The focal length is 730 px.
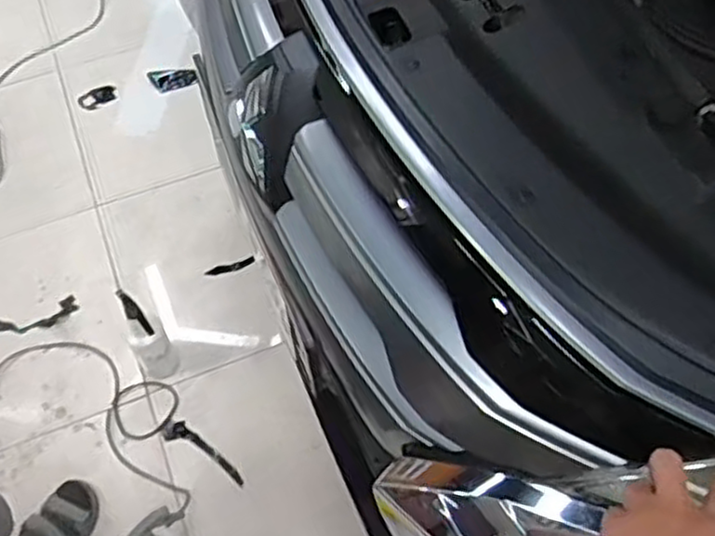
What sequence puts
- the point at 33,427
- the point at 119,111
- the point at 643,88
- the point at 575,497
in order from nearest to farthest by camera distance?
the point at 575,497, the point at 643,88, the point at 33,427, the point at 119,111

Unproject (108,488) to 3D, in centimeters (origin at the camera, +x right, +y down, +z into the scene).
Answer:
(-52.5, 46.5, 156.2)

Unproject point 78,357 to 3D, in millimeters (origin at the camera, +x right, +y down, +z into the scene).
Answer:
(-665, 213, 1766)

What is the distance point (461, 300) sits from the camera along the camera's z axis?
74.7 centimetres

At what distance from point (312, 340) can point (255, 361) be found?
2.739 feet

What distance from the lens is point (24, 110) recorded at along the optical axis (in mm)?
2172

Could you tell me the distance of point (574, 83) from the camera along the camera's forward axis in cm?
72.5

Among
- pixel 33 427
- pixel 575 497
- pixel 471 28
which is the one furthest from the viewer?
pixel 33 427

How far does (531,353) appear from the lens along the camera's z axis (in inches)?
27.53

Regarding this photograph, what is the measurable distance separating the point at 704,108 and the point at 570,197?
209 millimetres

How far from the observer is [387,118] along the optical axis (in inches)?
28.19

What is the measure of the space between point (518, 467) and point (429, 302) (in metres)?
0.163

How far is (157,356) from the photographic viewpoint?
1697 mm

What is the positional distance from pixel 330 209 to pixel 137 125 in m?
1.576

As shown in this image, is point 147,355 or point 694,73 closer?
point 694,73

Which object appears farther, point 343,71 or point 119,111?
point 119,111

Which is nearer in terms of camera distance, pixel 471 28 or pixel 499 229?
pixel 499 229

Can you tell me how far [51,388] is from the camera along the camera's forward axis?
1.722 m

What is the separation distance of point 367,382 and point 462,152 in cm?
24.5

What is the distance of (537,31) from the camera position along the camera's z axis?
2.531ft

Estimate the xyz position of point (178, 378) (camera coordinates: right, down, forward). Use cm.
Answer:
(-41.1, 25.5, 170.3)

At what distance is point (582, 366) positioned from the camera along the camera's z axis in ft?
1.879

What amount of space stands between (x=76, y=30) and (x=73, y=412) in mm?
1350
